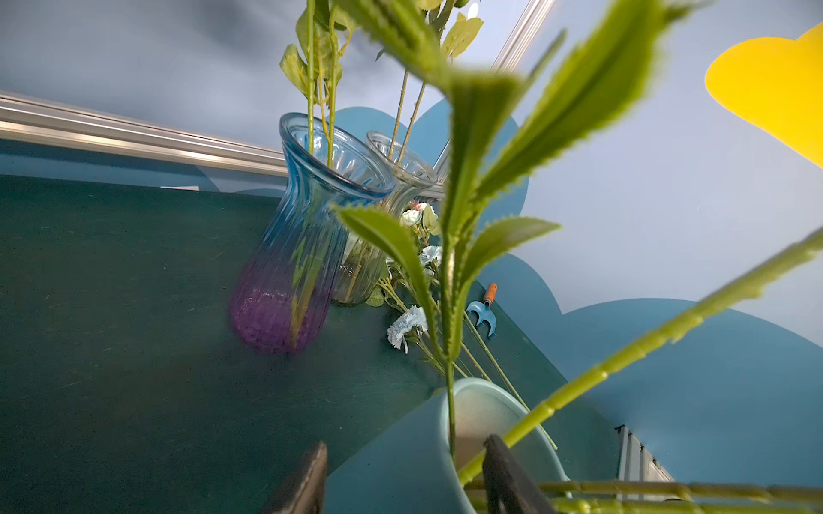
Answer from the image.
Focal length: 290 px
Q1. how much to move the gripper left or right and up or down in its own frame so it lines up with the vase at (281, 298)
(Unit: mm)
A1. 121 left; 57 down

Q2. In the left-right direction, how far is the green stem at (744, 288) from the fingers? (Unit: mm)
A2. 89 right

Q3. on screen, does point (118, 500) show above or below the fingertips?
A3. below

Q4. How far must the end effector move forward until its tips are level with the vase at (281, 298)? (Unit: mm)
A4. 178

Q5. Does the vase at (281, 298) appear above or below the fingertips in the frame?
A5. above

